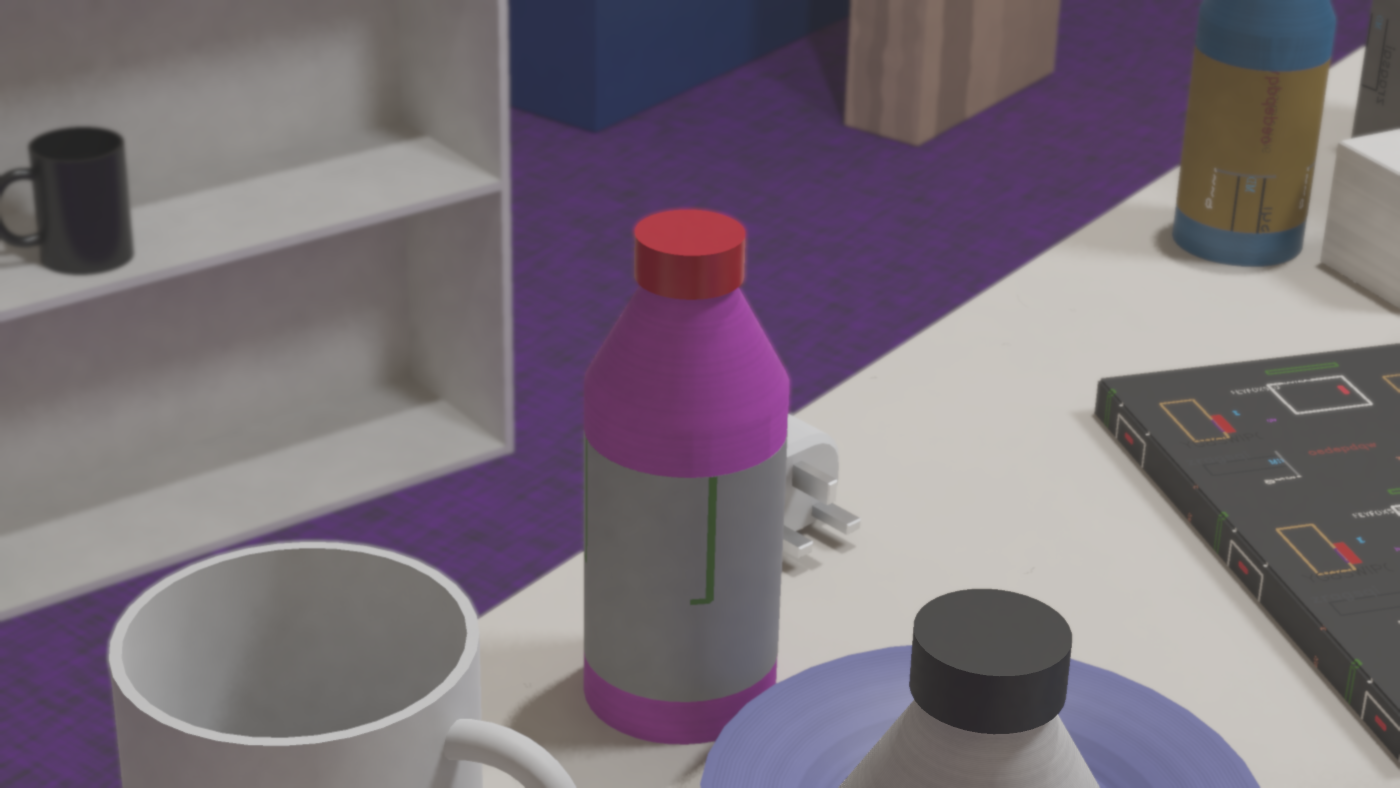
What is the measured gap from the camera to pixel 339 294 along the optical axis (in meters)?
2.243

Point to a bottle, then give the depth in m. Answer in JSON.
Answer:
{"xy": [683, 491], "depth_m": 0.683}

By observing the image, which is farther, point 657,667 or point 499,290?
point 499,290

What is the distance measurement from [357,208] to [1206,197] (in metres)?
1.137

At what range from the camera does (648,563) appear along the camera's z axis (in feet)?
2.283

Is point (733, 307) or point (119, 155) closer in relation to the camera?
point (733, 307)

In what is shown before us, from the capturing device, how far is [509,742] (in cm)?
60.1

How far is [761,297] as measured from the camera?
2510 mm

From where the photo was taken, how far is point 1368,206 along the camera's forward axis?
3.248ft

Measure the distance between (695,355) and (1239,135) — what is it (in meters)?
0.395

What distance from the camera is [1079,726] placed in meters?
0.719

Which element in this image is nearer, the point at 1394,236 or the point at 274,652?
the point at 274,652

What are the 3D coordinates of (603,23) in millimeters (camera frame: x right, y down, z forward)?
(-108, -415, 2823)

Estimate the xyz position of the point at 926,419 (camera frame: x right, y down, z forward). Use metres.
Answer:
(0.081, 0.009, 0.898)

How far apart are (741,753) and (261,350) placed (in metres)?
1.575

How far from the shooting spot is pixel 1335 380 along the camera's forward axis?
901 millimetres

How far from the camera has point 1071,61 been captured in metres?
3.121

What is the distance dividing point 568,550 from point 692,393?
4.643ft
